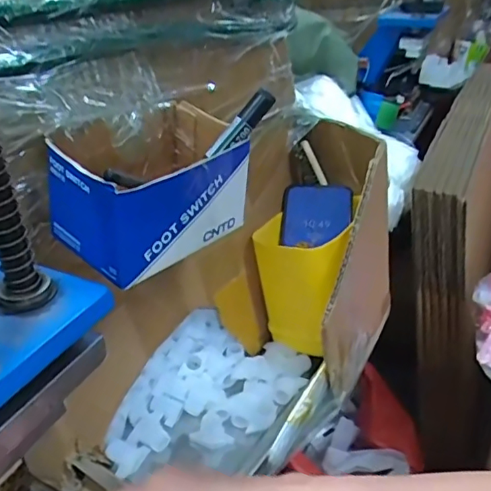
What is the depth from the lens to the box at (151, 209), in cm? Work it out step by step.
Opposite edges: (48, 193), (246, 193)
Real span parallel to the image plane ≈ 13.9 cm
Apparent span = 246 - 48 = 198 px
Focal length ≈ 530 px
Distance from the camera = focal length * real span / apparent span = 530 * 13.9 / 198 = 37.2 cm
